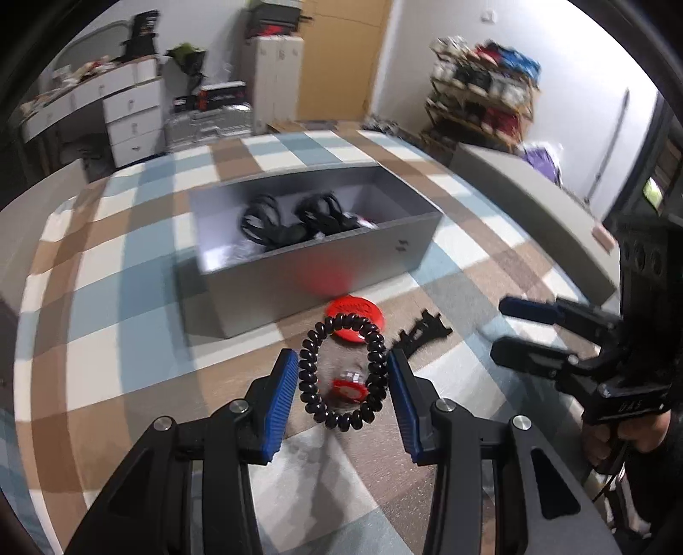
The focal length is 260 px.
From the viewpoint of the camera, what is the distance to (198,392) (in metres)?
0.139

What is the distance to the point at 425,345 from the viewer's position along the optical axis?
188 mm

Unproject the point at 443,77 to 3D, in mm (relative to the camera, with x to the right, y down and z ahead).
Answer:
(593, -1251, 1069)

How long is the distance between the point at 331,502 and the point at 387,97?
8.536ft

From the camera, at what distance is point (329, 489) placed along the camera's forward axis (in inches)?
4.57

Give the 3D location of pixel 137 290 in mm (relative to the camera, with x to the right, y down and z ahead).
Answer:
(-176, -2, 176)

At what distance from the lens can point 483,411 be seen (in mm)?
158

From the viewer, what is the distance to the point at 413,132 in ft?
5.963

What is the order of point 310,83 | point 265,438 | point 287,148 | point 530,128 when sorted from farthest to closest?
1. point 310,83
2. point 530,128
3. point 287,148
4. point 265,438

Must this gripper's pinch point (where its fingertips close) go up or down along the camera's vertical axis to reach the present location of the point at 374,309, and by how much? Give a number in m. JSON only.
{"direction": "up", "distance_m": 0.022}

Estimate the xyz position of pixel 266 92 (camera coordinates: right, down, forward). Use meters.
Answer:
(-0.434, -1.141, 1.139)

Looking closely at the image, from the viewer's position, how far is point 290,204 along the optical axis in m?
0.226

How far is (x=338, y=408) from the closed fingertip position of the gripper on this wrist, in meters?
0.039

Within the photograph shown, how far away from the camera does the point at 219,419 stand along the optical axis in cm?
6.7

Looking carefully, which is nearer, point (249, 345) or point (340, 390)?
point (340, 390)

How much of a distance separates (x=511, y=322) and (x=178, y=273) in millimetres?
311

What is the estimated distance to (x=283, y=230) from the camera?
19.7cm

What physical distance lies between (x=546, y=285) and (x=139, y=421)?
1.438 ft

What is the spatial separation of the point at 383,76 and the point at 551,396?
8.543ft

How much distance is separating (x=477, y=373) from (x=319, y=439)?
0.127 m

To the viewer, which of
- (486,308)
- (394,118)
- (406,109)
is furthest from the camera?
(394,118)

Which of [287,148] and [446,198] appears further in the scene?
[287,148]

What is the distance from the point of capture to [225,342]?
0.165 meters

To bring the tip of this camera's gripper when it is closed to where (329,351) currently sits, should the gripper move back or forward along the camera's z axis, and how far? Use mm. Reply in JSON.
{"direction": "forward", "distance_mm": 44}

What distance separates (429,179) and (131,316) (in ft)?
1.457

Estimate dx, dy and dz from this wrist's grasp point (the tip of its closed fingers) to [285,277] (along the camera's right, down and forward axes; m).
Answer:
(-0.033, -0.043, 0.022)

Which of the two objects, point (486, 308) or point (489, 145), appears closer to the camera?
point (486, 308)
